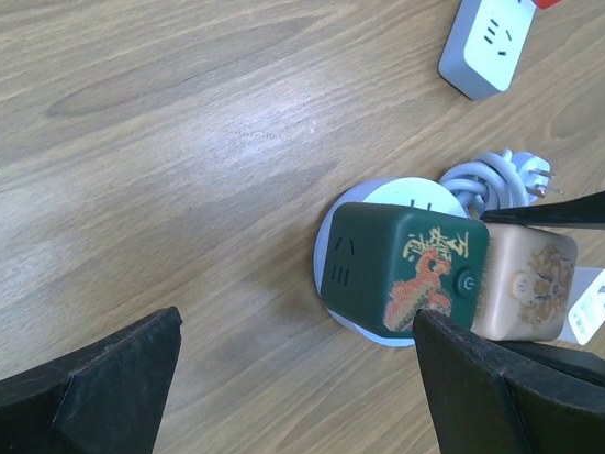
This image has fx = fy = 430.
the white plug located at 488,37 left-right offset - right: 0.119m
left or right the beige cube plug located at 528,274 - right
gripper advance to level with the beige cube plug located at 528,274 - 0.044m
